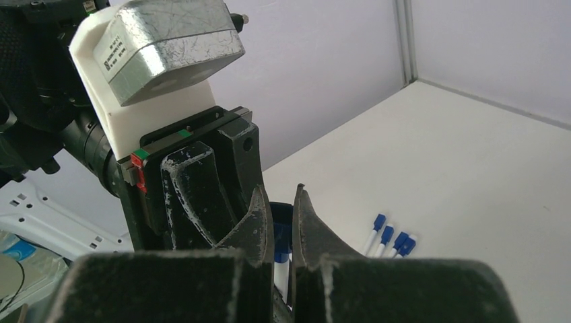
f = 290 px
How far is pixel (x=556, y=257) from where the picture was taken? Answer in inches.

14.5 inches

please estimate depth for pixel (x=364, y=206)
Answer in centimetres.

53.0 centimetres

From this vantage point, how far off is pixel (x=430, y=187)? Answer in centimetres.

51.0 centimetres

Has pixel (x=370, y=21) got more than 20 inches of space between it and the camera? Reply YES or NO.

YES

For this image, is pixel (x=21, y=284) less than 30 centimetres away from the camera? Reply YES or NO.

NO

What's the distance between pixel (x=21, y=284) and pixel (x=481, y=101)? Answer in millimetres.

1140 millimetres

